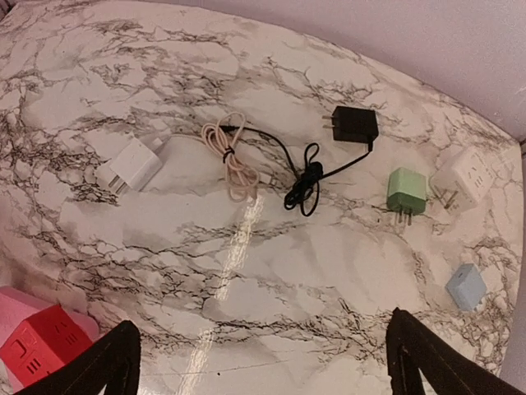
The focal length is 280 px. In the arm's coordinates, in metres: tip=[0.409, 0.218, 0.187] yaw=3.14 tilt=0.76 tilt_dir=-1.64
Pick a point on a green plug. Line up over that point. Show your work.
Green plug: at (406, 189)
Where the gripper would land: (246, 303)
Gap right in the image ~ 0.173 m
Gap up in the image ~ 0.109 m
Image right, in the arm's axes = (cos(yaw), sin(yaw)) = (cos(3.14), sin(3.14)) = (-1.000, 0.002)
Image up, in the arm's axes = (-sin(yaw), cos(yaw)) = (-0.002, -1.000)
Move = gap right * image right + gap up * image up = 0.173 * (-1.000, 0.002) + 0.109 * (-0.002, -1.000) = (-0.173, -0.109) m
New position = tip + move = (0.409, 0.218) + (-0.173, -0.109) = (0.236, 0.109) m
Length of the move = sqrt((-0.173)**2 + (-0.109)**2) = 0.204 m
Lined up to begin with (within 0.02 m)? 0.204 >= 0.02, so no
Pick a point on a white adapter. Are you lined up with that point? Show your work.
White adapter: at (463, 181)
Where the gripper would land: (246, 303)
Gap right in the image ~ 0.238 m
Gap up in the image ~ 0.110 m
Image right, in the arm's axes = (cos(yaw), sin(yaw)) = (cos(3.14), sin(3.14)) = (-1.000, 0.002)
Image up, in the arm's axes = (-sin(yaw), cos(yaw)) = (-0.002, -1.000)
Move = gap right * image right + gap up * image up = 0.238 * (-1.000, 0.002) + 0.110 * (-0.002, -1.000) = (-0.238, -0.110) m
New position = tip + move = (0.409, 0.218) + (-0.238, -0.110) = (0.171, 0.108) m
Length of the move = sqrt((-0.238)**2 + (-0.110)**2) = 0.262 m
Lined up (within 0.02 m)? 0.262 >= 0.02, so no
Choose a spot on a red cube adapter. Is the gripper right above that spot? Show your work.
Red cube adapter: at (46, 341)
Where the gripper would land: (246, 303)
Gap right in the image ~ -0.159 m
Gap up in the image ~ -0.037 m
Image right, in the arm's axes = (cos(yaw), sin(yaw)) = (cos(3.14), sin(3.14)) = (-1.000, 0.002)
Image up, in the arm's axes = (-sin(yaw), cos(yaw)) = (-0.002, -1.000)
Move = gap right * image right + gap up * image up = -0.159 * (-1.000, 0.002) + (-0.037) * (-0.002, -1.000) = (0.159, 0.037) m
New position = tip + move = (0.409, 0.218) + (0.159, 0.037) = (0.568, 0.255) m
Length of the move = sqrt(0.159**2 + 0.037**2) = 0.163 m
Lined up (within 0.02 m)? 0.163 >= 0.02, so no
